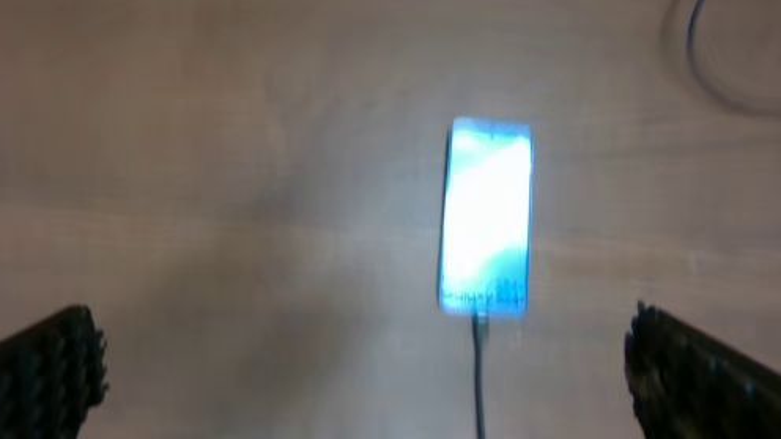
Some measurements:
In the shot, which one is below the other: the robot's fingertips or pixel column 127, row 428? Pixel column 127, row 428.
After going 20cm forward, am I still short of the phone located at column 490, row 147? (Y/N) Y.
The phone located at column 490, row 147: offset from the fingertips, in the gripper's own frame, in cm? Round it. 12cm to the right / 12cm down / 34cm forward.
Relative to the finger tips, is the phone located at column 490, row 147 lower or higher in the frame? Higher.
